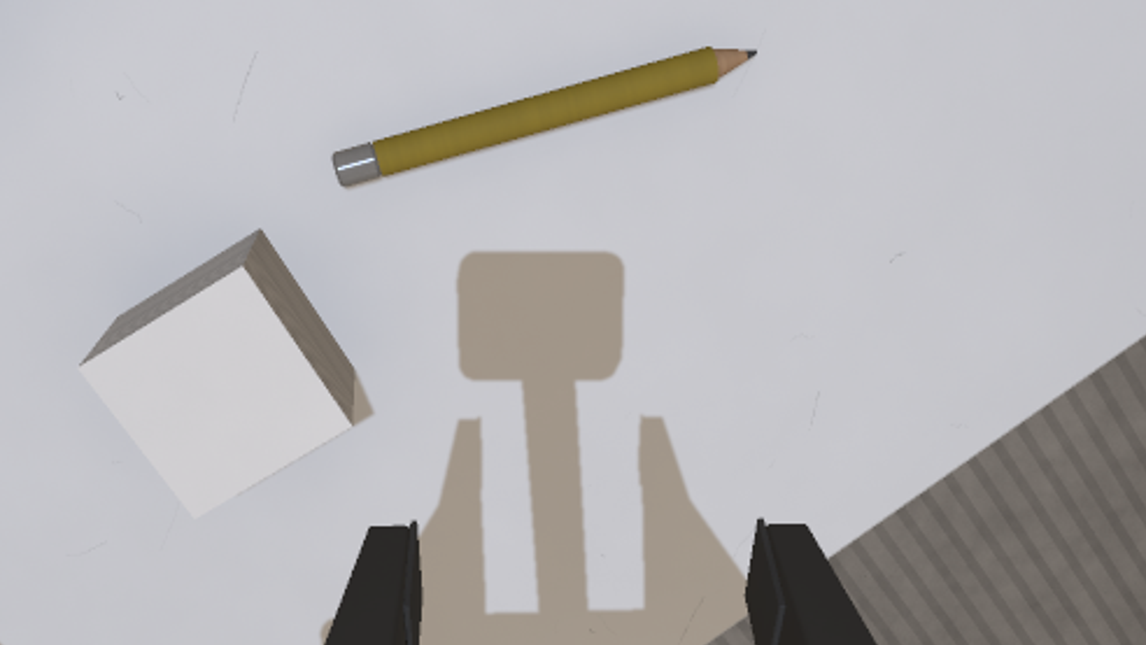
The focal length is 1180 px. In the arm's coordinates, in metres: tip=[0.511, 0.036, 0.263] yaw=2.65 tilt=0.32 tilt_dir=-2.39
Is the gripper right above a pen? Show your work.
Pen: at (536, 115)
Spot straight below the gripper: (470, 249)
Gap right in the picture ≈ 0.019 m
Gap up in the picture ≈ 0.040 m
Picture right, in the arm's axes = (cos(yaw), sin(yaw)) = (cos(2.65), sin(2.65)) = (-0.882, 0.472)
Picture up, in the arm's axes = (-sin(yaw), cos(yaw)) = (-0.472, -0.882)
Move = gap right * picture right + gap up * picture up = 0.019 * (-0.882, 0.472) + 0.040 * (-0.472, -0.882) = (-0.036, -0.026) m
Goal = tip + move = (0.511, 0.036) + (-0.036, -0.026) = (0.475, 0.010) m
Distance to move = sqrt((-0.036)^2 + (-0.026)^2) = 0.044 m
Lined up (within 0.02 m)? 0.044 >= 0.02, so no
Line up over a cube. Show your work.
Cube: at (224, 376)
Spot straight below the gripper: (470, 249)
Gap right in the picture ≈ -0.069 m
Gap up in the picture ≈ -0.021 m
Picture right, in the arm's axes = (cos(yaw), sin(yaw)) = (cos(2.65), sin(2.65)) = (-0.882, 0.472)
Picture up, in the arm's axes = (-sin(yaw), cos(yaw)) = (-0.472, -0.882)
Move = gap right * picture right + gap up * picture up = -0.069 * (-0.882, 0.472) + (-0.021) * (-0.472, -0.882) = (0.071, -0.014) m
Goal = tip + move = (0.511, 0.036) + (0.071, -0.014) = (0.582, 0.022) m
Distance to move = sqrt(0.071^2 + (-0.014)^2) = 0.072 m
Already lined up (within 0.02 m)? 0.072 >= 0.02, so no
